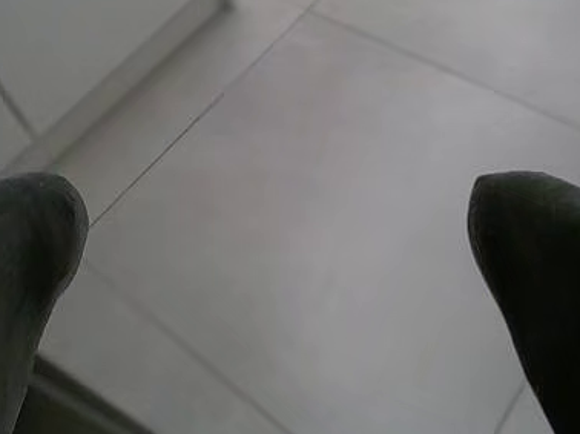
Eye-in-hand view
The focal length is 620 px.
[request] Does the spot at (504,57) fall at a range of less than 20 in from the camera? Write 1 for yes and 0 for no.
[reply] 0
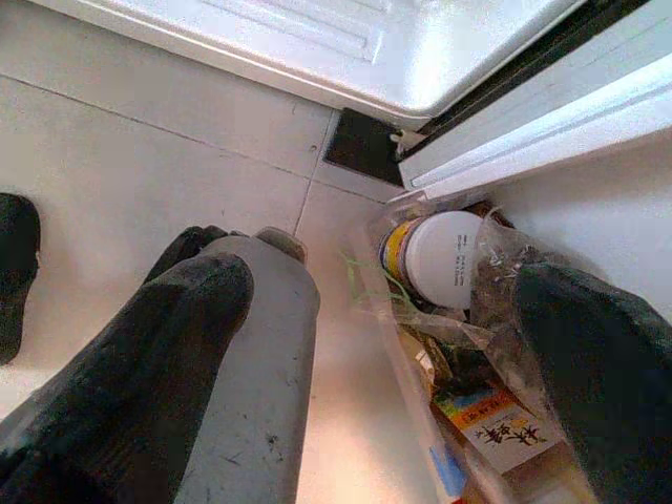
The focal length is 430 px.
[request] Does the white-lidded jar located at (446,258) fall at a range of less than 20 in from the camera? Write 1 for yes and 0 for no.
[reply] 1
